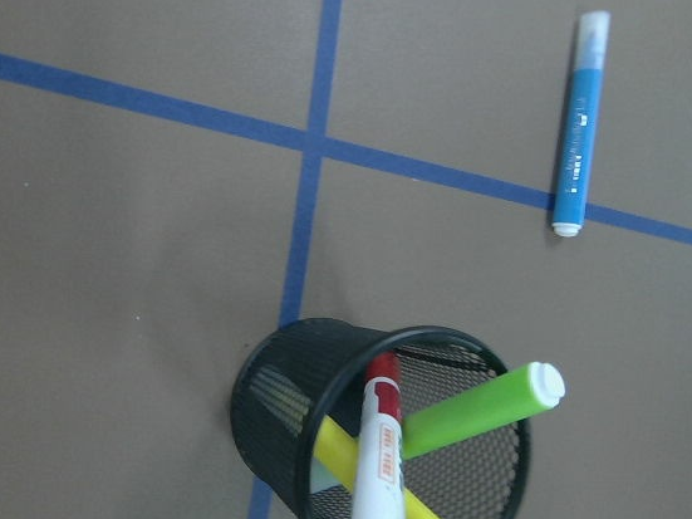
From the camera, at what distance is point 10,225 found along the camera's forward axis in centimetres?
22.5

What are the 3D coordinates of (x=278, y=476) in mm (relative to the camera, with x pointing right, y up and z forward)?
(-25, -79, 210)

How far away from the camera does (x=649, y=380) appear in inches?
14.79

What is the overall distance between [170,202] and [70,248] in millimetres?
44

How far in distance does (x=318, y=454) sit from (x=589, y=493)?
0.742 feet

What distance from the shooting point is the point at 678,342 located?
1.271 ft

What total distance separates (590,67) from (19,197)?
30.6cm

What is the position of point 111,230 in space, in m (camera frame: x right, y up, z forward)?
(-0.098, 0.012, 0.241)

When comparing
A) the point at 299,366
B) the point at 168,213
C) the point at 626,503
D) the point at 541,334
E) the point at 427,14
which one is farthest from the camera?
the point at 626,503

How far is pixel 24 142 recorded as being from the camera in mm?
228

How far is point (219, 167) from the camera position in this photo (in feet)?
0.855

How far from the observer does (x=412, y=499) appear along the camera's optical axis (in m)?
0.194

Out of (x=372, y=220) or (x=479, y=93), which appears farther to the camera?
(x=479, y=93)

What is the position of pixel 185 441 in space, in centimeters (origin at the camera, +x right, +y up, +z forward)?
(-7.0, -8.0, 25.3)

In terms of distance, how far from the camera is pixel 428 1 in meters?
0.308

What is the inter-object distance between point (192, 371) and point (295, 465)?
0.279 feet

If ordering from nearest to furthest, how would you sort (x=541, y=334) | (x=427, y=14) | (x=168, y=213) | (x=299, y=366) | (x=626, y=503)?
1. (x=299, y=366)
2. (x=168, y=213)
3. (x=427, y=14)
4. (x=541, y=334)
5. (x=626, y=503)

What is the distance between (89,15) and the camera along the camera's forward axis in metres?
0.238

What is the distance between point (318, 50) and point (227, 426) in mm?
181

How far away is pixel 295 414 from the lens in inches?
7.96

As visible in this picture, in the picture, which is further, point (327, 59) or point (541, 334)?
point (541, 334)

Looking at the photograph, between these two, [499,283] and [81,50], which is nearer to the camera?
[81,50]

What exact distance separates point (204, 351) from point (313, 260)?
0.216 ft
